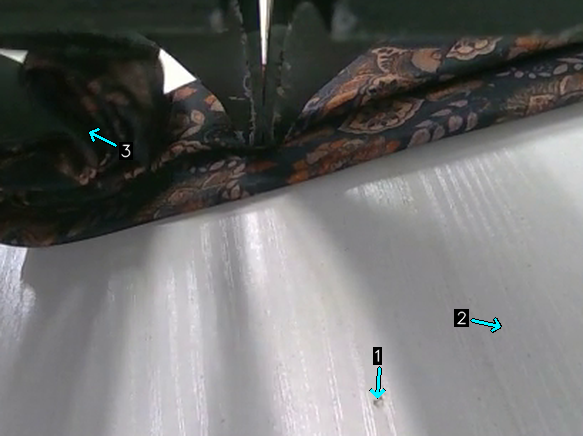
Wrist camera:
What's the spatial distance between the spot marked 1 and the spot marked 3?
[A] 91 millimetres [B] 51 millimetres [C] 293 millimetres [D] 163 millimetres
[A]
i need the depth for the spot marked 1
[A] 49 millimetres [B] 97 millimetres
[B]
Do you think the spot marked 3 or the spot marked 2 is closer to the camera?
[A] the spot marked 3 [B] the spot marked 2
[B]
